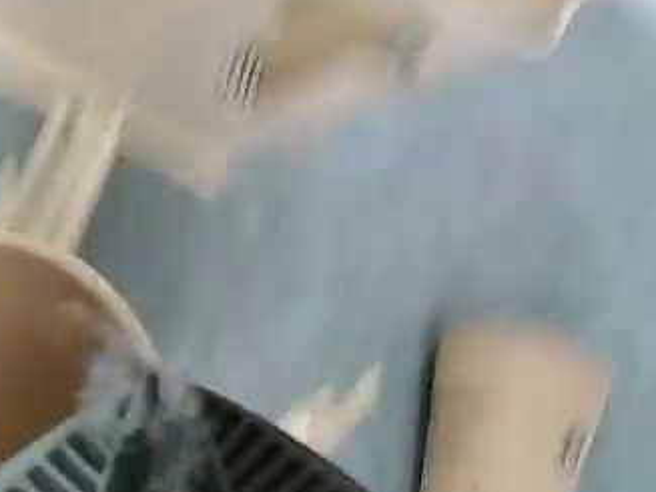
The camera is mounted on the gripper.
**Question:** Compute the norm of the vector from the surface at column 518, row 133 to the surface at column 321, row 420. (Unit: m) Answer in a sentence.
**Answer:** The surface at column 518, row 133 and the surface at column 321, row 420 sit about 0.195 m from each other.

**Question:** Am I right that the surface at column 446, row 121 is closer to the camera than the surface at column 321, row 420, or not? Write 1 for yes and 0 for no.
**Answer:** 0

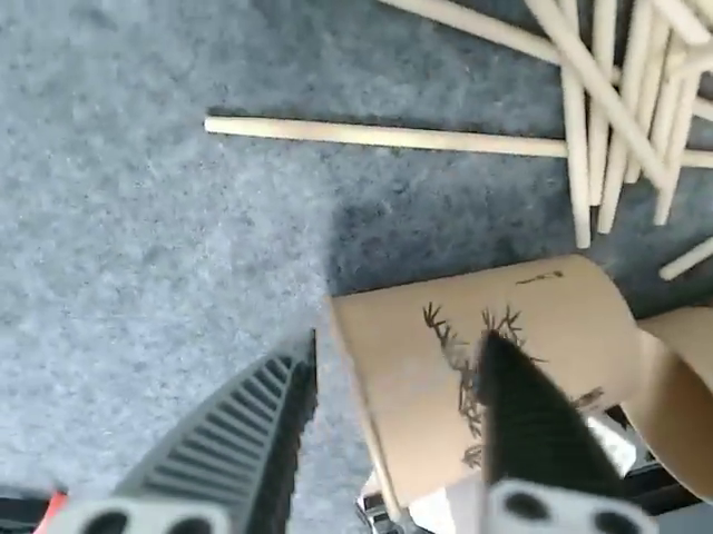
**Question:** Compute the norm of the vector from the surface at column 213, row 443 to the surface at column 553, row 315. (Unit: m) Answer in a sentence.
**Answer:** The surface at column 213, row 443 and the surface at column 553, row 315 sit about 0.108 m from each other.

**Question:** Am I right that the surface at column 213, row 443 is closer to the camera than the surface at column 15, row 448, or not? Write 1 for yes and 0 for no.
**Answer:** 1

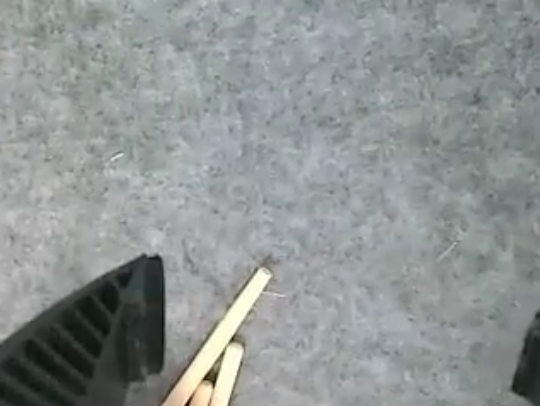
**Question:** Compute the norm of the vector from the surface at column 21, row 145 to the surface at column 460, row 367. (Unit: m) Answer in a sentence.
**Answer:** The surface at column 21, row 145 and the surface at column 460, row 367 sit about 0.147 m from each other.

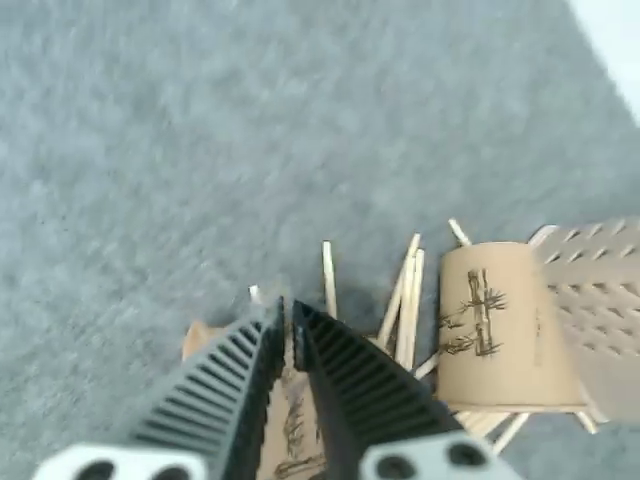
**Question:** Compute the norm of the vector from the surface at column 372, row 87 to the surface at column 273, row 68. (Unit: m) Answer in a sentence.
**Answer:** The surface at column 372, row 87 and the surface at column 273, row 68 sit about 0.064 m from each other.

